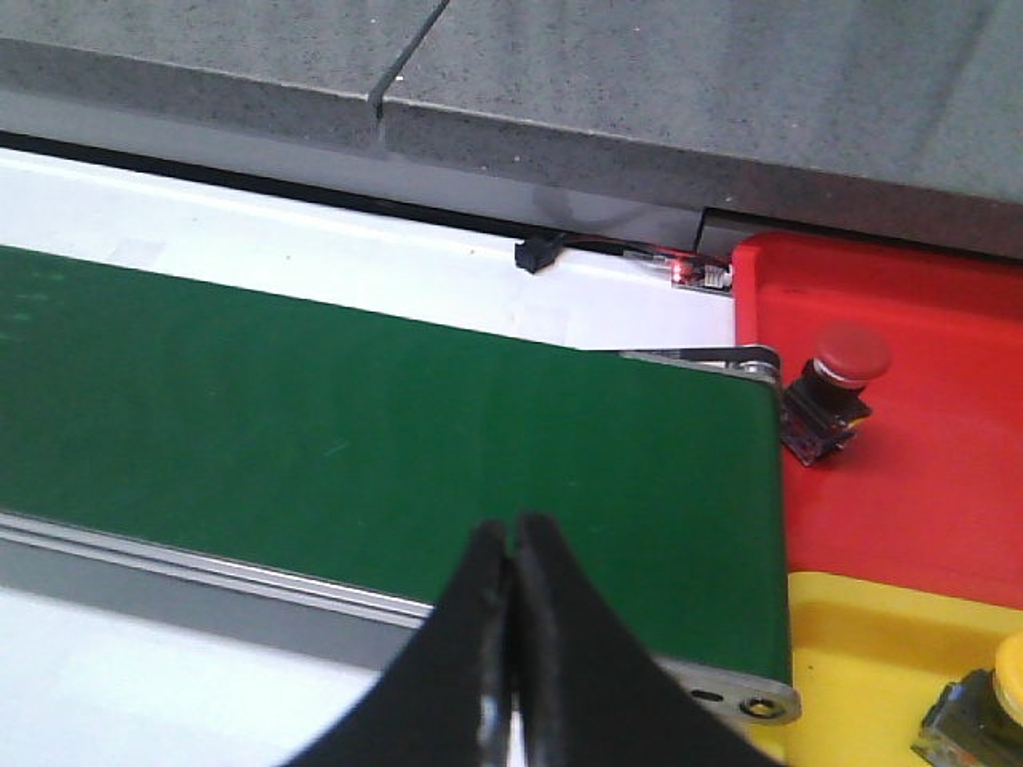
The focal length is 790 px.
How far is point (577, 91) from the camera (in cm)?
52.2
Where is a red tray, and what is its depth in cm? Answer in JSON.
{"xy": [918, 507], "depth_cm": 42.1}
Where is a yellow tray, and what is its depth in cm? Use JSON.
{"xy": [879, 647], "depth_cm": 35.6}
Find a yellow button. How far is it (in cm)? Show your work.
Pixel: (1011, 651)
Edges: (1008, 638), (1008, 713)
Size in pixels = 713 - 638 = 75 px
True size ≈ 2.6 cm
Depth = focal length * true size / size in pixels = 790 * 2.6 / 75 = 27.4 cm
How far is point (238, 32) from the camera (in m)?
0.55
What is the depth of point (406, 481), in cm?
33.3
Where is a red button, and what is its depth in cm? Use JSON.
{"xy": [854, 352], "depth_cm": 39.1}
